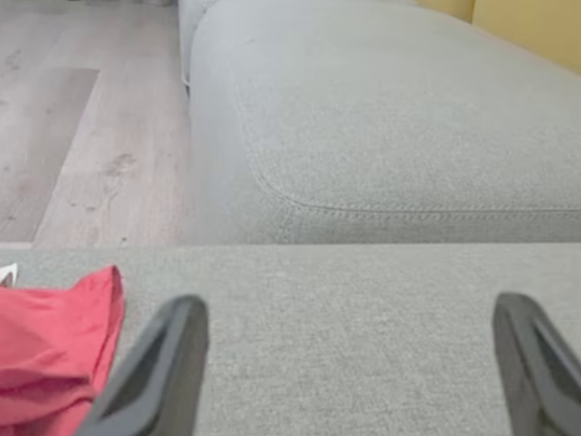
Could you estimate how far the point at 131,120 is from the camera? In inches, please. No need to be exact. 73 in
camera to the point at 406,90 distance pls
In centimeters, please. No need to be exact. 79 cm
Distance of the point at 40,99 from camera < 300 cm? yes
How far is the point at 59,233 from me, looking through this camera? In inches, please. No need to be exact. 49 in
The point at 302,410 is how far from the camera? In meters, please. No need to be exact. 0.26 m
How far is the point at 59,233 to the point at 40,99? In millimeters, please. 830 mm
